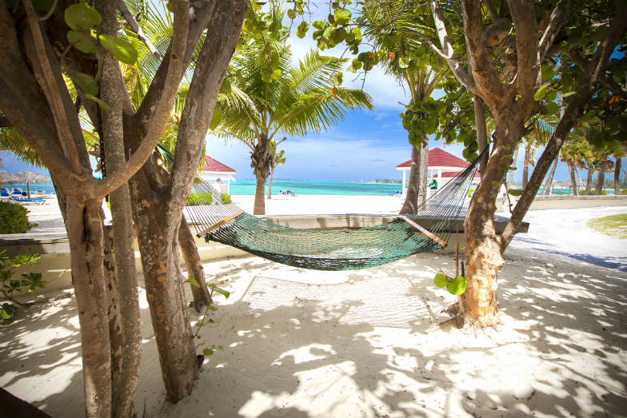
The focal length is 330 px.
**Tell me if the tree trunk at pixel (165, 290) would slide into a 0.3 m opening without touching the sides. Return a boolean.**
True

**Which has the larger distance to the camera, the tree trunk at pixel (165, 290) or the hammock rope at pixel (329, 242)? Tell me briefly.**
Farther: the hammock rope

